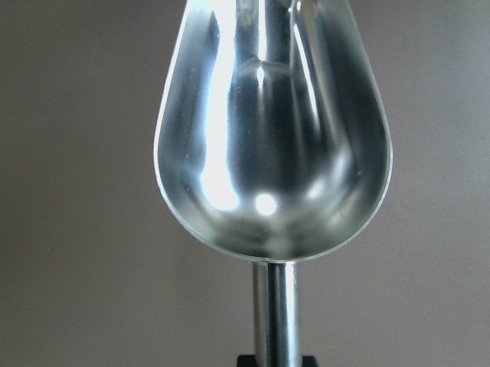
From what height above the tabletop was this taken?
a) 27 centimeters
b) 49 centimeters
a) 27 centimeters
